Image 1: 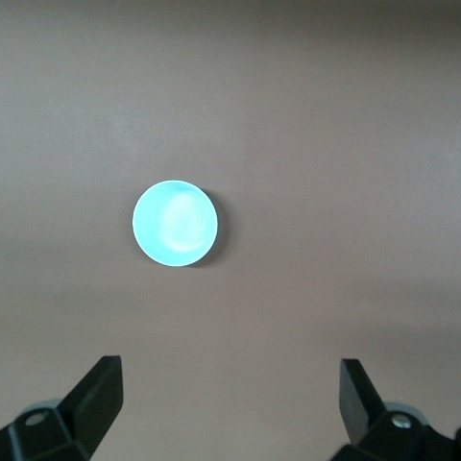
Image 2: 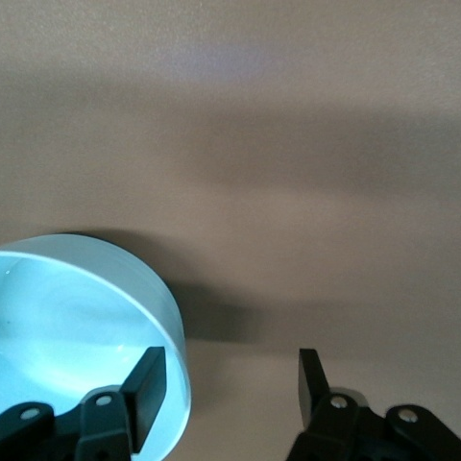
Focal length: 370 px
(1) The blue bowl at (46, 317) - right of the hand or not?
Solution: no
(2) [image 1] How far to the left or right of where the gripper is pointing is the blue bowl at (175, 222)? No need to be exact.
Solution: left 4 inches
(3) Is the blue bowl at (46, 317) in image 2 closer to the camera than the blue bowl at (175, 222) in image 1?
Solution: yes
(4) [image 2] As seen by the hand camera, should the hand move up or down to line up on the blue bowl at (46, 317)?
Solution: up
